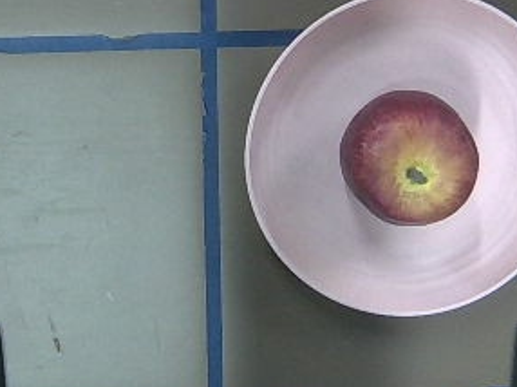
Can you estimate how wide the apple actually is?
around 7.5 centimeters
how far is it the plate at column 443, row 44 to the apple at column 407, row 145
around 8.8 centimeters
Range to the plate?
around 50.6 centimeters
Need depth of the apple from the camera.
around 45.2 centimeters
